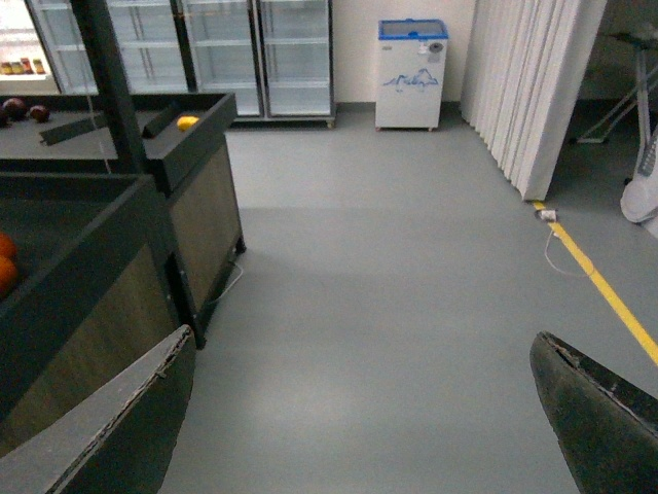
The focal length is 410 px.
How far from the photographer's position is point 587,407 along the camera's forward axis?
0.264ft

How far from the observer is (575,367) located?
0.275 ft

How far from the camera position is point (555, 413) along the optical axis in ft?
0.295

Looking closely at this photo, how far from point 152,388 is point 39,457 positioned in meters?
0.020

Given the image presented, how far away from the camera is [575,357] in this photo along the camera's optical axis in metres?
0.086

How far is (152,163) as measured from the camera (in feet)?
3.278

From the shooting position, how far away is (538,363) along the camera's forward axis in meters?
0.097

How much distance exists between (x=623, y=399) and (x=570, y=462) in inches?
0.88

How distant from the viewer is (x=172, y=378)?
0.085 meters

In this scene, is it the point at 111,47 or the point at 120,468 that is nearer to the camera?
the point at 120,468

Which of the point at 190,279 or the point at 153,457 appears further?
the point at 190,279

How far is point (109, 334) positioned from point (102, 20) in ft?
2.087

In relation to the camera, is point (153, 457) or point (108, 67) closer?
point (153, 457)

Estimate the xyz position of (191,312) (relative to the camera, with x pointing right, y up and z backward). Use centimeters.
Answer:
(-39.5, -17.3, -117.4)

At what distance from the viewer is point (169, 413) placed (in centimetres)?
8.5

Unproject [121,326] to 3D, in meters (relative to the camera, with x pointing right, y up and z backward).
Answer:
(-0.447, -0.161, -0.876)

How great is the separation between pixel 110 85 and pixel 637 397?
1.004 meters

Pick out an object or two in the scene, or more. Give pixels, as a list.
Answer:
- distant yellow fruit [186, 122]
